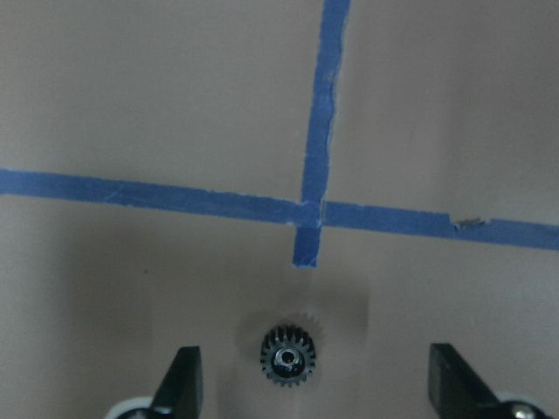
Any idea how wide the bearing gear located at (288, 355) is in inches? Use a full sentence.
A grasp on the bearing gear located at (288, 355) requires a jaw opening of about 0.9 inches.
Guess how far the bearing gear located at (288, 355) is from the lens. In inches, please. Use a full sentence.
The estimated depth of the bearing gear located at (288, 355) from the camera is 6.4 inches.
